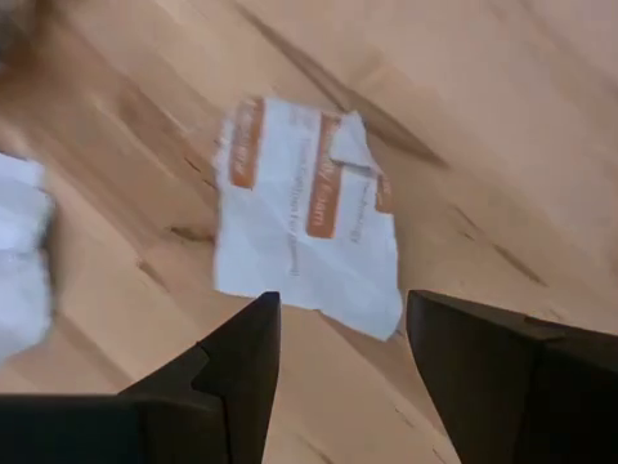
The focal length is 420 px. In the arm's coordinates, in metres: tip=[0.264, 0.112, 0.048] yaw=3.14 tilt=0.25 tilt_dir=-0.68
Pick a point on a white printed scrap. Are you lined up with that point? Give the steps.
White printed scrap: pixel (303, 213)
Spot straight below the gripper: (357, 260)
Error right in the image ≈ -0.019 m
Error up in the image ≈ 0.018 m
Image right, in the arm's axes = (cos(yaw), sin(yaw)) = (cos(3.14), sin(3.14)) = (-1.000, 0.002)
Image up, in the arm's axes = (-sin(yaw), cos(yaw)) = (-0.002, -1.000)
Move = error right × image right + error up × image up = -0.019 × (-1.000, 0.002) + 0.018 × (-0.002, -1.000) = (0.019, -0.018) m
New position = tip + move = (0.264, 0.112) + (0.019, -0.018) = (0.283, 0.094) m
Distance to move = √(0.019² + (-0.018)²) = 0.026 m
Lined up (within 0.02 m)? 0.026 ≥ 0.02, so no
